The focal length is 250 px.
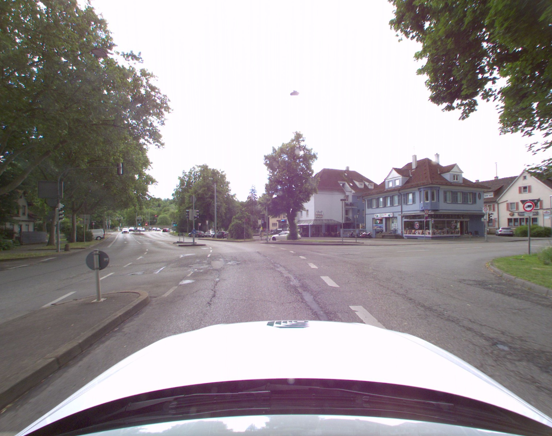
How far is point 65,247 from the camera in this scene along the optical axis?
23969 mm

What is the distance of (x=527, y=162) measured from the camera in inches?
339

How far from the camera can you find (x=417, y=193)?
3475 centimetres

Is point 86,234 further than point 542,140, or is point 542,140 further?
point 86,234

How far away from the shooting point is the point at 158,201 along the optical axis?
4711 centimetres

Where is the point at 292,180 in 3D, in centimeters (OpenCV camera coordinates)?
(186, -413, 2845)

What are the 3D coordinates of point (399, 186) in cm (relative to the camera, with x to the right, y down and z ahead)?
(1877, -480, 3814)

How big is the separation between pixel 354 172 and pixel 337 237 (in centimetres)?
2052

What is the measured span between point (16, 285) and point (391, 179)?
137ft

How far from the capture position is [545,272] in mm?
7873

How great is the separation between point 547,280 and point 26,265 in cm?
2139

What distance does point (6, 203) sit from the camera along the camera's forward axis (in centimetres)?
2235

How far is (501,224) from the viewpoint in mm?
43577

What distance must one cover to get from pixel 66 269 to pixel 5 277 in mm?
1765

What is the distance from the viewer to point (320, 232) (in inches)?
2038

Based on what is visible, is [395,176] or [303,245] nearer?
[303,245]

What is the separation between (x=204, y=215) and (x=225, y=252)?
5218 cm

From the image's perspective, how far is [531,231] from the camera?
3601 cm

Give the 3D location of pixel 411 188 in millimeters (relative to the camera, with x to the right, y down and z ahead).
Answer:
(19094, -4083, 35247)

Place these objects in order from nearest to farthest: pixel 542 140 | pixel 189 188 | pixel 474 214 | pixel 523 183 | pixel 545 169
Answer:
pixel 542 140, pixel 545 169, pixel 474 214, pixel 523 183, pixel 189 188

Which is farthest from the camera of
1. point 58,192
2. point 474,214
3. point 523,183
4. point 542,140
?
point 523,183

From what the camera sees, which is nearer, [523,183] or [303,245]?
[303,245]

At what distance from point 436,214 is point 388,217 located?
25.7 feet
